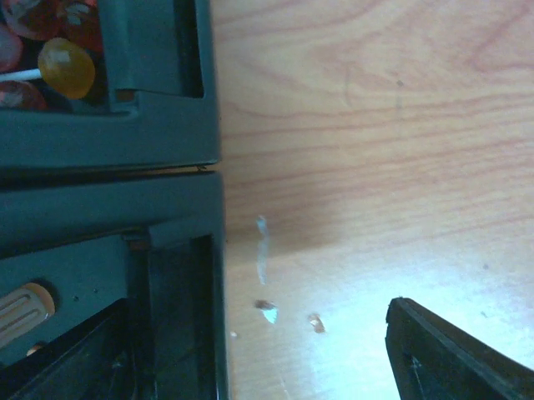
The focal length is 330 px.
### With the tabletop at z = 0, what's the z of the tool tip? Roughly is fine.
2 centimetres.

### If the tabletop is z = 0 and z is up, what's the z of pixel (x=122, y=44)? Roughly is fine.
4 centimetres.

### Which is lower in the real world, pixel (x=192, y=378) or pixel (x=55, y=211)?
Pixel (x=192, y=378).

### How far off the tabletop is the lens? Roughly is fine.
11 centimetres.

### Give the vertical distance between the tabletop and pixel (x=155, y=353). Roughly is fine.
4 centimetres.

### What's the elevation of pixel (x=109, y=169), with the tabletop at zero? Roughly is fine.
5 centimetres.

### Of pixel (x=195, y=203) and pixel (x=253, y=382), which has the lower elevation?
Pixel (x=253, y=382).

